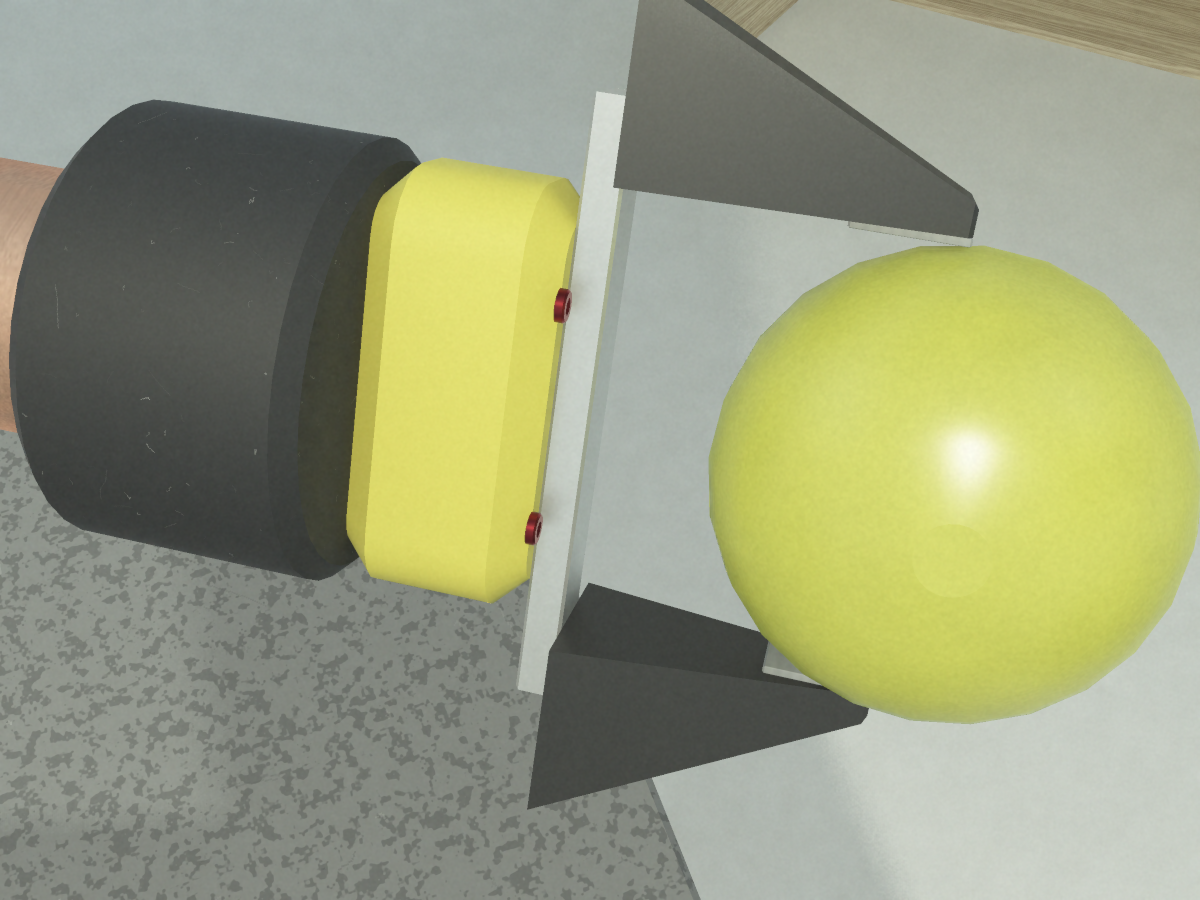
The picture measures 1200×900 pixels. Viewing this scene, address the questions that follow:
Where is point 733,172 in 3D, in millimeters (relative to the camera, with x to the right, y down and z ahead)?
(18, -37, 185)

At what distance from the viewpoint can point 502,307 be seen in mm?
193

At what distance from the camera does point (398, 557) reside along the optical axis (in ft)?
0.68

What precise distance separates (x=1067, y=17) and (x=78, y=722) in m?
1.82

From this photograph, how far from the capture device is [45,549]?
364 mm

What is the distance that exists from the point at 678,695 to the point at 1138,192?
1.67m

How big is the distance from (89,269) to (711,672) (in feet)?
0.35

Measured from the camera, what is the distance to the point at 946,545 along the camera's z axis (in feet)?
0.55

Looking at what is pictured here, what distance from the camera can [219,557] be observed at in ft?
0.69

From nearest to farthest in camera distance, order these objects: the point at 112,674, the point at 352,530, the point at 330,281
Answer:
the point at 330,281, the point at 352,530, the point at 112,674

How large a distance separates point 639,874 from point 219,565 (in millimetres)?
135

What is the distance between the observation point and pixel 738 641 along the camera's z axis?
0.723 ft

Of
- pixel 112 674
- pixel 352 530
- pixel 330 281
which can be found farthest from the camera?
pixel 112 674

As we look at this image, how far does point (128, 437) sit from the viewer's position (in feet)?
0.62

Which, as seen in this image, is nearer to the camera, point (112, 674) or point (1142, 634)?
point (1142, 634)

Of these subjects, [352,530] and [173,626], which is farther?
[173,626]

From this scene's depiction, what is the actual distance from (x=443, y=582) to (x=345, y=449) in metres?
0.03

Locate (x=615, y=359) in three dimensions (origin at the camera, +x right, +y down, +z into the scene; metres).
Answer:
(0.017, -0.101, 1.551)

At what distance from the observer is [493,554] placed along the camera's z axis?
0.20 metres

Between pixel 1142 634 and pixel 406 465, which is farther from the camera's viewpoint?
pixel 406 465

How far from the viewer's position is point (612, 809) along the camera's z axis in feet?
1.07

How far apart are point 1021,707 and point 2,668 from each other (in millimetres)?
262

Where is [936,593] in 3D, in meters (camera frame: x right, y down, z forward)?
(0.041, 0.018, 0.170)
